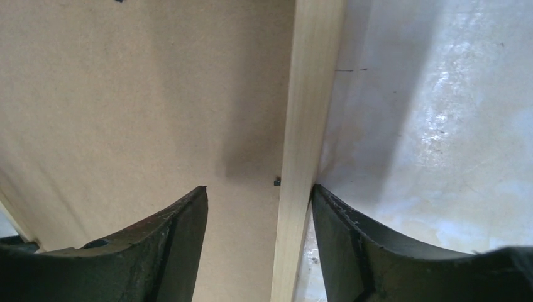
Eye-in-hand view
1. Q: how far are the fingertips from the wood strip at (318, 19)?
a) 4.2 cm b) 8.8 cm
b) 8.8 cm
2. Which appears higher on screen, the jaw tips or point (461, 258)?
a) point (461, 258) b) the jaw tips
b) the jaw tips
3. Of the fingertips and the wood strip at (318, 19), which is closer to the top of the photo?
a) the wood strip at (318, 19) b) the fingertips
a) the wood strip at (318, 19)
